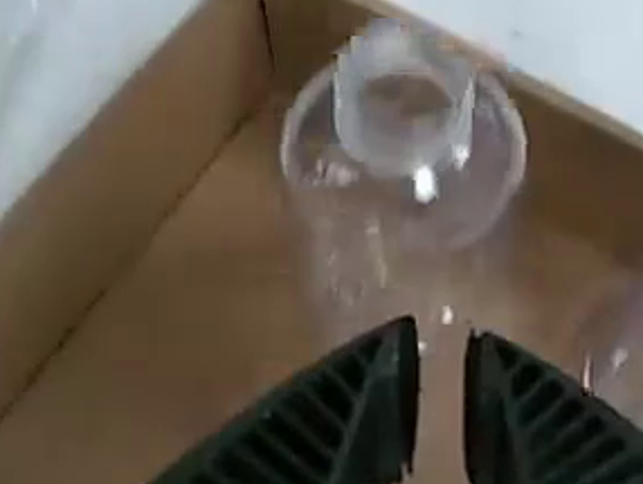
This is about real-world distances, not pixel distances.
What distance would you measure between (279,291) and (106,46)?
0.083m

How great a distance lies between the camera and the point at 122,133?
235 mm

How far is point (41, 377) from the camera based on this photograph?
25.0cm

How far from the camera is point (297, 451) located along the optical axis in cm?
11.4

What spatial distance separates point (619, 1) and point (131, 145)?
137mm

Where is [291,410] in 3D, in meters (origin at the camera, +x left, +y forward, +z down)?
(0.003, 0.120, 0.019)

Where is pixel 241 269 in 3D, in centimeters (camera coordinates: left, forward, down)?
(1.9, 25.6, 0.7)

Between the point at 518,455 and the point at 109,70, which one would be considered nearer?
the point at 518,455

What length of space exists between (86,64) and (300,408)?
0.180 metres

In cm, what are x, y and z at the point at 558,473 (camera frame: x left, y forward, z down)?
(-2.5, 10.5, 2.4)

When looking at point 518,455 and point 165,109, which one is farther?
point 165,109

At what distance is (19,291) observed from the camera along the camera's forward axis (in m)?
0.231

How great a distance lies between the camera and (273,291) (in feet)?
0.829

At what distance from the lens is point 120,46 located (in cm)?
27.9

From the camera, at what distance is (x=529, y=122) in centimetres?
22.5

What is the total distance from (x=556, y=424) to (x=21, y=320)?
5.97 inches

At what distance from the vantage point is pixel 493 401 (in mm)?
124

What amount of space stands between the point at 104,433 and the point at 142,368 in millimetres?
17

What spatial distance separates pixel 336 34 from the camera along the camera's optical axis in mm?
249
